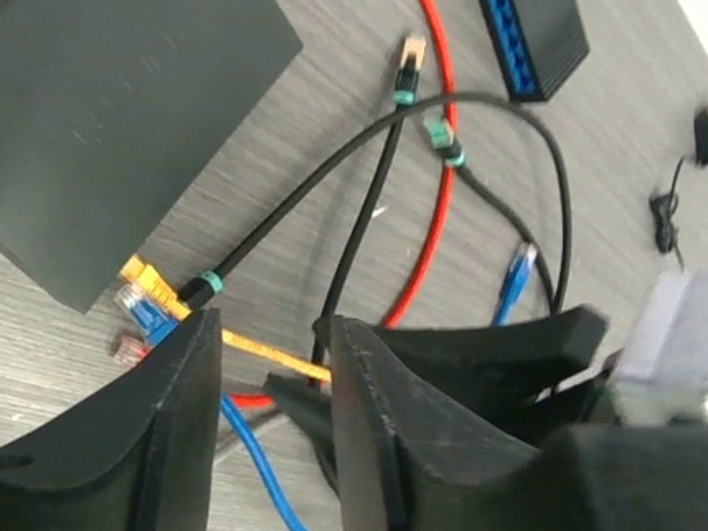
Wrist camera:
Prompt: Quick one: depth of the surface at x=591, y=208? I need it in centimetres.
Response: 61

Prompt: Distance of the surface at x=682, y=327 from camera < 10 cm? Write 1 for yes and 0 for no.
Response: 0

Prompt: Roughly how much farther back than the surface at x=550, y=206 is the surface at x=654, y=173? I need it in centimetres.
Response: 12

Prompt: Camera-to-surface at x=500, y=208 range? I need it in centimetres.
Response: 50

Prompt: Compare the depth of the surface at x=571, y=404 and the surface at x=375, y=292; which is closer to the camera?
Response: surface at x=571, y=404

